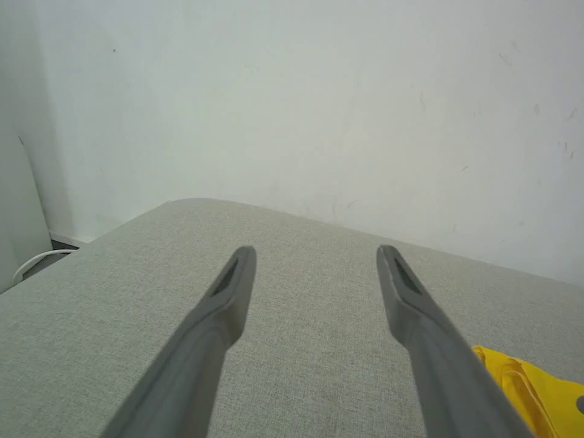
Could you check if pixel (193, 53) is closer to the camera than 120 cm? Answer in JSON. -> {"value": true}
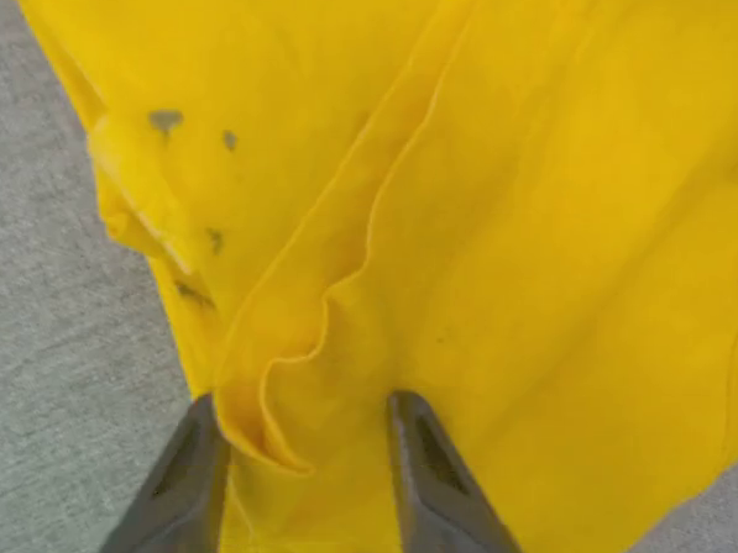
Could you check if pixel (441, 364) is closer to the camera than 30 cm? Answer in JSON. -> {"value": true}
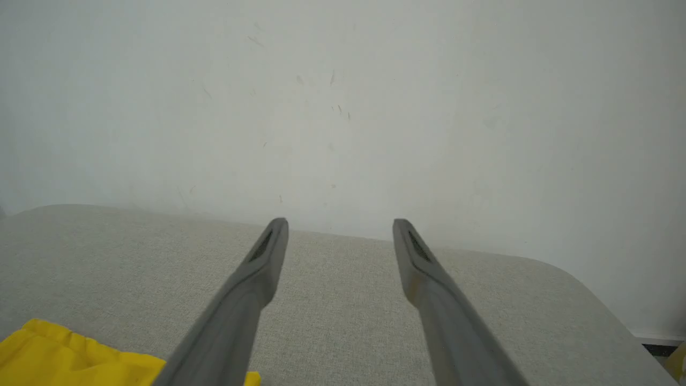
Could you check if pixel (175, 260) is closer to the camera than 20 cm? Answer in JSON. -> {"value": false}
